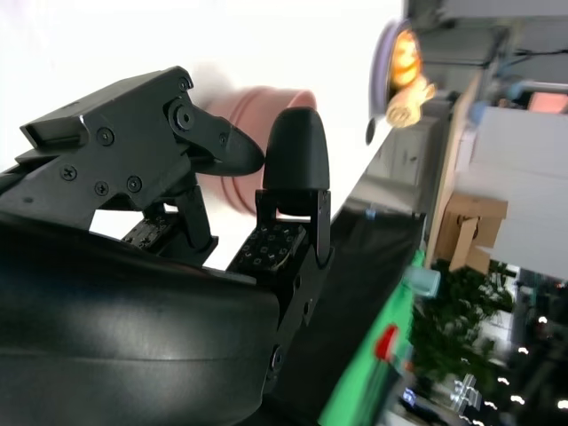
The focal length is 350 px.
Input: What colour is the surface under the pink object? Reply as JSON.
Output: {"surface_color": "white"}
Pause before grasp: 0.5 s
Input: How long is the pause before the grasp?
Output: 0.5 s
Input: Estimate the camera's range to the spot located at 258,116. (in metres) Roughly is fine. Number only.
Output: 0.3
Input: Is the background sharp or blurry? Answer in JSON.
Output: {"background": "blurry"}
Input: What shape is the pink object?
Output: The pink object looks round, with a curved rim.
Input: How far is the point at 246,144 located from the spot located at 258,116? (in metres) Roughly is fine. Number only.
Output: 0.2
